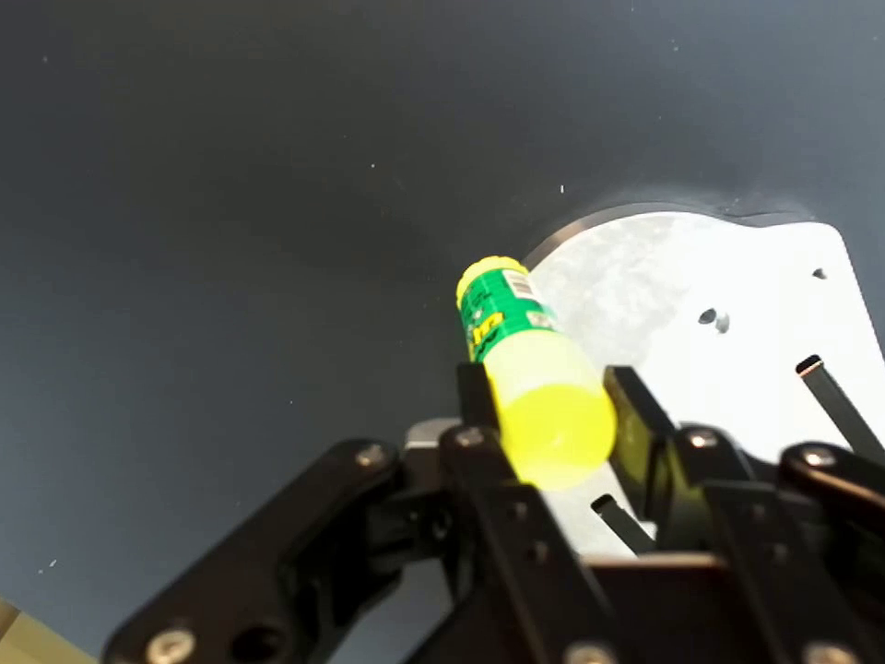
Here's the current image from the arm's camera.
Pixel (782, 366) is 0.02m above the tabletop.
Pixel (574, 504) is 0.02m above the tabletop.
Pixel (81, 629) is 0.00m above the tabletop.
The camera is 0.29m above the tabletop.
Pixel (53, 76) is 0.00m above the tabletop.
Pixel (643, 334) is 0.02m above the tabletop.
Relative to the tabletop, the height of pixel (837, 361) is 0.02m.
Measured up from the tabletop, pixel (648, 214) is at 0.02m.
